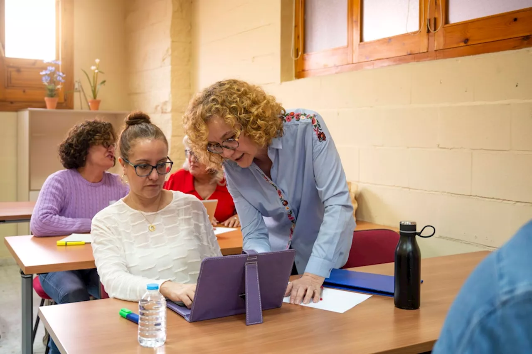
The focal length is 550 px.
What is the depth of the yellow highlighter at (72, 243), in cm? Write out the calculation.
Endpoints: (56, 243), (85, 242)
True size ≈ 13.7 cm
Size in the image = sqrt((85 - 56)^2 + (243 - 242)^2) = 29 px
Distance = focal length * true size / size in the image = 550 * 13.7 / 29 = 259.8 cm
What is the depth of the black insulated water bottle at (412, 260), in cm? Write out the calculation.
Endpoints: (414, 221), (399, 308)
True size ≈ 24.5 cm
Size in the image = sqrt((414 - 399)^2 + (308 - 221)^2) = 88 px
Distance = focal length * true size / size in the image = 550 * 24.5 / 88 = 153.1 cm
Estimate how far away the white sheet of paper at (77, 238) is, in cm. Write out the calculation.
Endpoints: (60, 239), (91, 239)
True size ≈ 15.3 cm
Size in the image = 91 - 60 = 31 px
Distance = focal length * true size / size in the image = 550 * 15.3 / 31 = 271.5 cm
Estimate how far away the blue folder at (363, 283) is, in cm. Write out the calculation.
Endpoints: (325, 279), (394, 288)
True size ≈ 22.6 cm
Size in the image = sqrt((394 - 325)^2 + (288 - 279)^2) = 70 px
Distance = focal length * true size / size in the image = 550 * 22.6 / 70 = 177.6 cm
